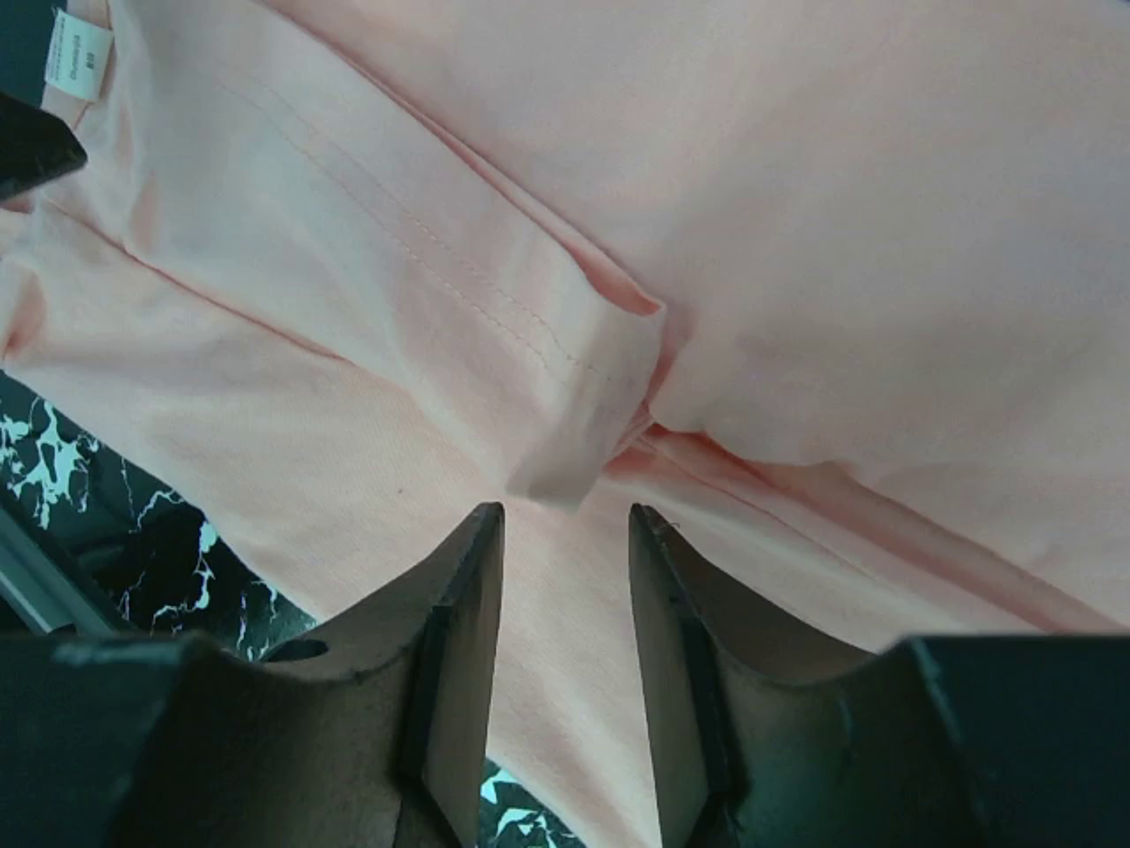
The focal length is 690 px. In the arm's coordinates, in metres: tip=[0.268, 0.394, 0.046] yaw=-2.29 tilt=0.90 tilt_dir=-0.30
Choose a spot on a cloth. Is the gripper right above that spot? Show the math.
Cloth: at (760, 269)
Going straight down, the gripper lands at: (611, 502)
Offset right in the image ≈ 0.035 m
Offset up in the image ≈ 0.054 m
Image right, in the arm's axes = (cos(yaw), sin(yaw)) = (cos(-2.29), sin(-2.29)) = (-0.659, -0.752)
Image up, in the arm's axes = (-sin(yaw), cos(yaw)) = (0.752, -0.659)
Move = offset right × image right + offset up × image up = 0.035 × (-0.659, -0.752) + 0.054 × (0.752, -0.659) = (0.018, -0.062) m
Goal = tip + move = (0.268, 0.394) + (0.018, -0.062) = (0.286, 0.332) m
Distance to move = √(0.018² + (-0.062)²) = 0.065 m
Lined up (within 0.02 m)? 0.065 ≥ 0.02, so no
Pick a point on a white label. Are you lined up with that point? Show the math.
White label: at (80, 45)
Going straight down, the gripper lands at: (611, 502)
Offset right in the image ≈ -0.194 m
Offset up in the image ≈ 0.148 m
Image right, in the arm's axes = (cos(yaw), sin(yaw)) = (cos(-2.29), sin(-2.29)) = (-0.659, -0.752)
Image up, in the arm's axes = (-sin(yaw), cos(yaw)) = (0.752, -0.659)
Move = offset right × image right + offset up × image up = -0.194 × (-0.659, -0.752) + 0.148 × (0.752, -0.659) = (0.239, 0.048) m
Goal = tip + move = (0.268, 0.394) + (0.239, 0.048) = (0.507, 0.442) m
Distance to move = √(0.239² + 0.048²) = 0.244 m
Lined up (within 0.02 m)? 0.244 ≥ 0.02, so no
